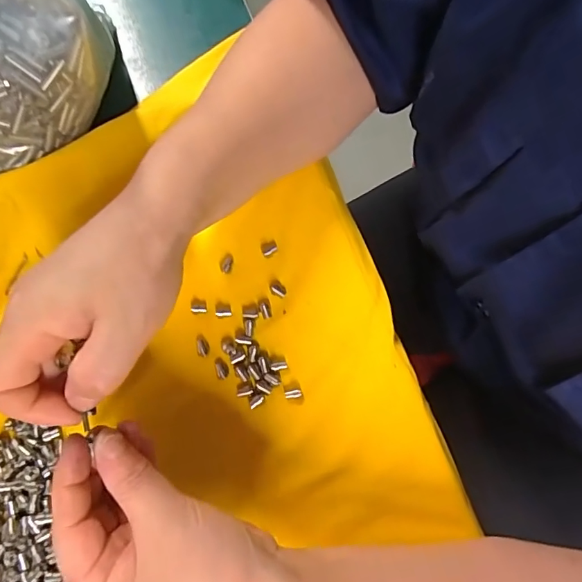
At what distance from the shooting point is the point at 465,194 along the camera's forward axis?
0.819 ft

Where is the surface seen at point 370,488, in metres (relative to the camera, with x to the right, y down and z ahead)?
(0.044, 0.114, 0.270)

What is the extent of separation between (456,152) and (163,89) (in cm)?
21.0

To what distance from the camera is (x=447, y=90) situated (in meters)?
0.24

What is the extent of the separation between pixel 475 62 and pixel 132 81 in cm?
25.2

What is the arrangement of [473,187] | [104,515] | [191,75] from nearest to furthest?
1. [104,515]
2. [473,187]
3. [191,75]

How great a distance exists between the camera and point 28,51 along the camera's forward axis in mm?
243

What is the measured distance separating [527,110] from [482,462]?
15.05 inches

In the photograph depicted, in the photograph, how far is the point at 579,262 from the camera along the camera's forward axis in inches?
8.75

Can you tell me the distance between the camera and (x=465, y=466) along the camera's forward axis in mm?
482

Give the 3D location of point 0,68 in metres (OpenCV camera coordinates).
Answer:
(-0.160, -0.122, 0.234)

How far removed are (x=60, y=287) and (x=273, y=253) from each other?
0.494ft

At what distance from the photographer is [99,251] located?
0.612 ft

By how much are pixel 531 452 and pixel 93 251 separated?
46.5cm

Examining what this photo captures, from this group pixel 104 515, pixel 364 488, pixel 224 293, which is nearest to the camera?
pixel 104 515

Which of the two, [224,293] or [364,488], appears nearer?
[364,488]

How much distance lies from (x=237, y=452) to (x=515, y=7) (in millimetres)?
256

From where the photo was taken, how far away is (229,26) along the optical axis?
344 millimetres

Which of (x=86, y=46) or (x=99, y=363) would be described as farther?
(x=86, y=46)

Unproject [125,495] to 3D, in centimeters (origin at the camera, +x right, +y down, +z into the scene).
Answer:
(-7.2, 8.8, 19.1)

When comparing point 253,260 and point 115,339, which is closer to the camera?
point 115,339

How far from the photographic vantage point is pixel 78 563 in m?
0.18

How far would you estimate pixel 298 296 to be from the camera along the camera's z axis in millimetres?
296
